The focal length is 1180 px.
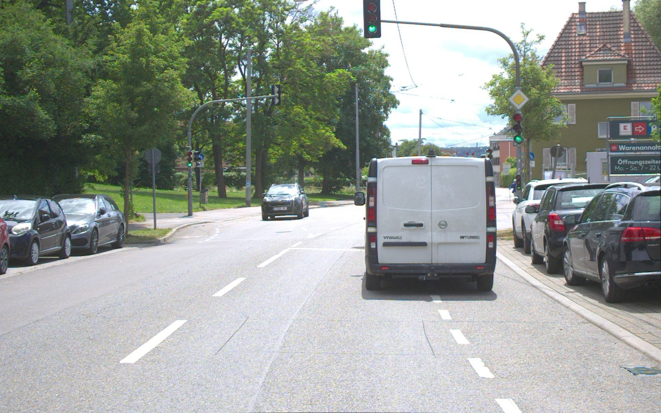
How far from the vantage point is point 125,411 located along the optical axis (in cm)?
797

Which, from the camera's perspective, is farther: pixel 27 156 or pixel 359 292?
pixel 27 156

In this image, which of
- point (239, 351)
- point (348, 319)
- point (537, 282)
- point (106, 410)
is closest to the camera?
point (106, 410)

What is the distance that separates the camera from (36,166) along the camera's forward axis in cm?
3669

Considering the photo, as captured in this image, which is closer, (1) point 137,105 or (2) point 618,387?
(2) point 618,387

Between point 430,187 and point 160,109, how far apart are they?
2007 centimetres

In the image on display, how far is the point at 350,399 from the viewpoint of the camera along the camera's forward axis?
852cm

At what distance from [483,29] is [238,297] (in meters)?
17.6

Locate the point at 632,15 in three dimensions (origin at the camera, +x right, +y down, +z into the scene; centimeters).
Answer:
(1986, -1213, 7697)

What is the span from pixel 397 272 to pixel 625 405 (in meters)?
7.91

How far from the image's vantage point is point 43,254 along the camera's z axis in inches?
973

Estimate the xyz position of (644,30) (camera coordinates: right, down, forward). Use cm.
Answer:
(2040, -1102, 7609)

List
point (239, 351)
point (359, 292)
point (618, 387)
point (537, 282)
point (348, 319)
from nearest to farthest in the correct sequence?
point (618, 387), point (239, 351), point (348, 319), point (359, 292), point (537, 282)

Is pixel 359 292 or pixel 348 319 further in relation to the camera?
pixel 359 292

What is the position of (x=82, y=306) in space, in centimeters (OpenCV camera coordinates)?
(-312, 132, 1499)

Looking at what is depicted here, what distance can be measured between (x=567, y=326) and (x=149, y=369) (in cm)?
534

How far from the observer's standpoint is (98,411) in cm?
790

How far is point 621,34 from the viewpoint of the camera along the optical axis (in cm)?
7624

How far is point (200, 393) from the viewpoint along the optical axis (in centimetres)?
869

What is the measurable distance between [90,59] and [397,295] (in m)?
21.3

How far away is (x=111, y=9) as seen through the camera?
4532 cm

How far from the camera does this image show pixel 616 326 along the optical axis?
41.3ft

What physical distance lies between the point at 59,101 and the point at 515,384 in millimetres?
27655
